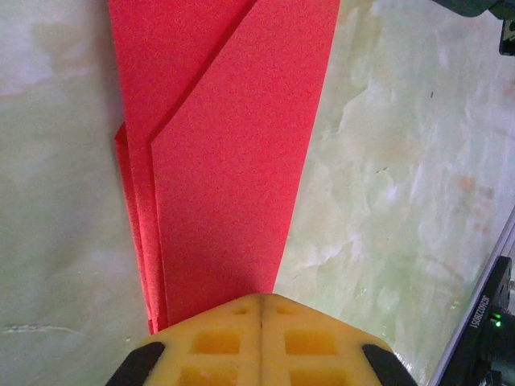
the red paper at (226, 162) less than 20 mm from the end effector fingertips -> nope
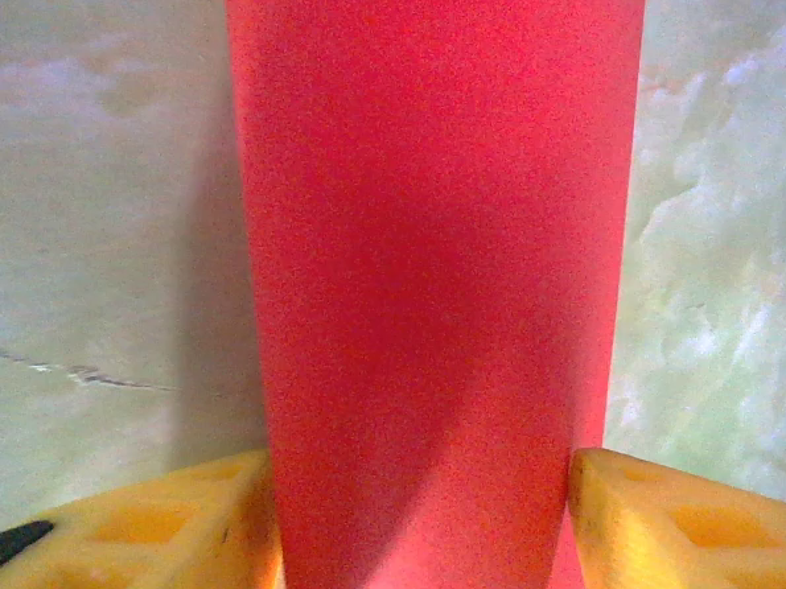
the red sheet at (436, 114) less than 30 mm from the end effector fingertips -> nope
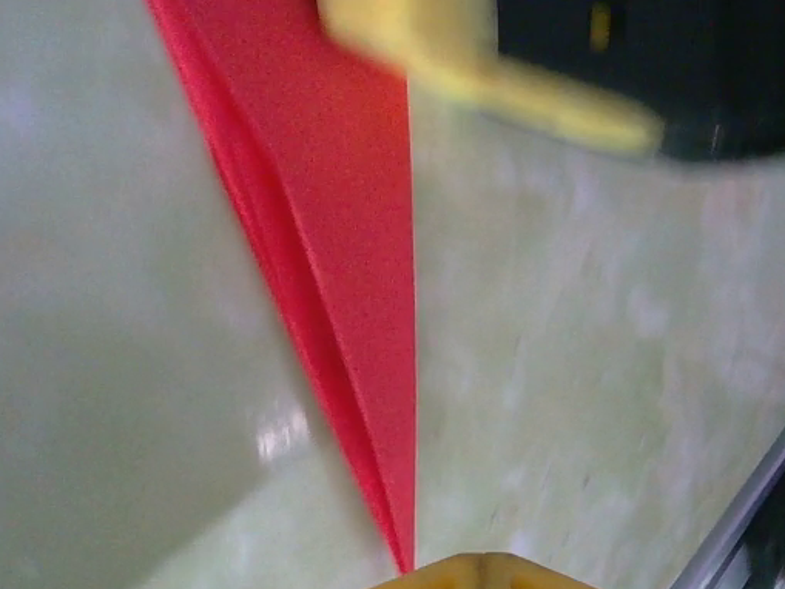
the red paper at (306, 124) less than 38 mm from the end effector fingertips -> nope
